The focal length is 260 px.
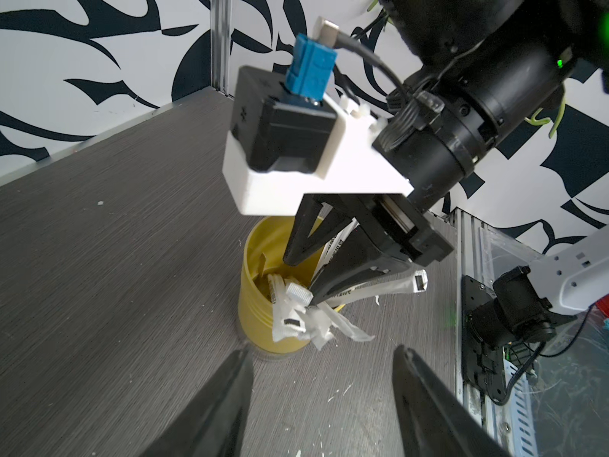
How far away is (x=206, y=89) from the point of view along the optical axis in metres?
0.67

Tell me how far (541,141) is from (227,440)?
69.9cm

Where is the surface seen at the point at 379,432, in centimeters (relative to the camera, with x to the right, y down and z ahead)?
(9.6, 24.0, 32.6)

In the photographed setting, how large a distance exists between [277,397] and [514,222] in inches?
26.56

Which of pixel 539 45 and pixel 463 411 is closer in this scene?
pixel 463 411

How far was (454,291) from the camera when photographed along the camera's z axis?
498 mm

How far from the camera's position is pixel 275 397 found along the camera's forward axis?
0.32 metres

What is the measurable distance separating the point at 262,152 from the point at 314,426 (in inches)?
13.10

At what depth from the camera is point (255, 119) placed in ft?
0.28

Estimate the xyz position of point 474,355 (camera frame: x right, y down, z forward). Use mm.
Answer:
(281, 196, 412)

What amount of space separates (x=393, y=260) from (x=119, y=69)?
57.0 centimetres

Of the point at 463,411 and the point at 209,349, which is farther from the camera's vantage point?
the point at 209,349

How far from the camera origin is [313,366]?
1.147ft

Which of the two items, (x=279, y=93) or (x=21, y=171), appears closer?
(x=279, y=93)

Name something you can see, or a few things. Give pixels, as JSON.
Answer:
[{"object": "container", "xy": [258, 320]}]

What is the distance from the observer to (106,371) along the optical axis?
0.29 meters

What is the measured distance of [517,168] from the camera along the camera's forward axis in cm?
54.4

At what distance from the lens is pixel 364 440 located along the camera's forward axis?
0.32m
